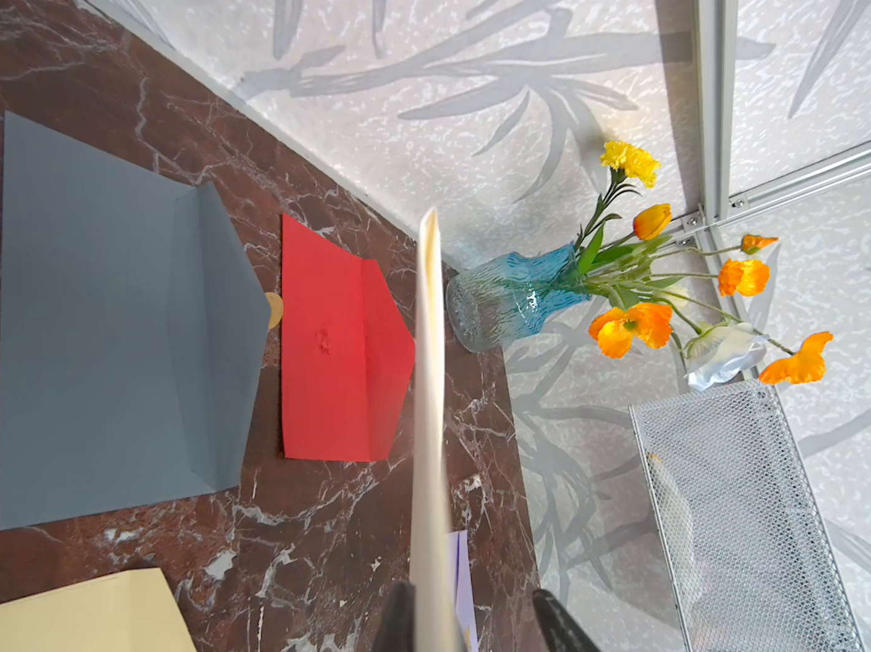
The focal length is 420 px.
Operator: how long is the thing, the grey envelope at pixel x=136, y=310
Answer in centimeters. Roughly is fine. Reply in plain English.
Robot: I'd guess 22 centimeters.
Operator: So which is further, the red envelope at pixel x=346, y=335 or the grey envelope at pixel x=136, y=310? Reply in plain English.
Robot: The red envelope is the more distant one.
